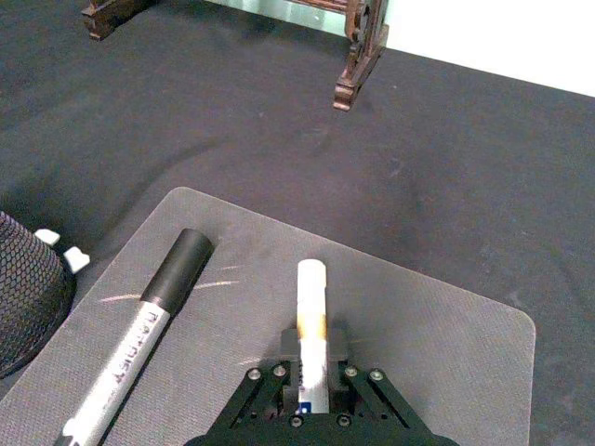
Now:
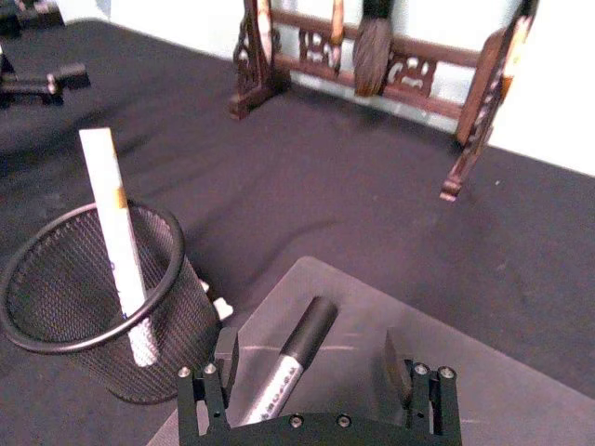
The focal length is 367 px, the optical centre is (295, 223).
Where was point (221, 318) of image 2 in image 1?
[74, 270]
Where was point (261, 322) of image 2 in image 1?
[124, 269]
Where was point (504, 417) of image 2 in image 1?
[394, 330]
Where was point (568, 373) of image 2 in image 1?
[459, 275]
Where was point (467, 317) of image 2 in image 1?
[359, 231]
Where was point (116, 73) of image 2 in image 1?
out of view
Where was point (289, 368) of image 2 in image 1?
[150, 316]
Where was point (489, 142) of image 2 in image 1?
[386, 44]
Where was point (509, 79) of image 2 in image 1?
out of view
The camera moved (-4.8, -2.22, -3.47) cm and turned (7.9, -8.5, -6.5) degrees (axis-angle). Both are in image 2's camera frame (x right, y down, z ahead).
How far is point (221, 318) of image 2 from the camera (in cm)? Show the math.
In image 1: (74, 270)
Lens distortion: small
Corrected for the turn = (74, 270) rotated by (-7.9, 8.5, 6.5) degrees = (132, 296)
Shift in x = 132 - 221 = -89 px
Pixels from centre = 132 - 295 = -163 px
Depth = (focal length · move right - pixels from centre · move ahead) / shift = (367 · (-4.8) - (-163) · (-3.47)) / (-89) = (-1761.6 - 565.61) / (-89) = -2327.21 / (-89) = 26.1 cm
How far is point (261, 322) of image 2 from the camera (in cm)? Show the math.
In image 1: (124, 269)
Lens distortion: small
Corrected for the turn = (124, 269) rotated by (-7.9, 8.5, 6.5) degrees = (177, 301)
Shift in x = 177 - 261 = -84 px
Pixels from centre = 177 - 295 = -118 px
Depth = (focal length · move right - pixels from centre · move ahead) / shift = (367 · (-4.8) - (-118) · (-3.47)) / (-84) = (-1761.6 - 409.46) / (-84) = -2171.06 / (-84) = 25.8 cm
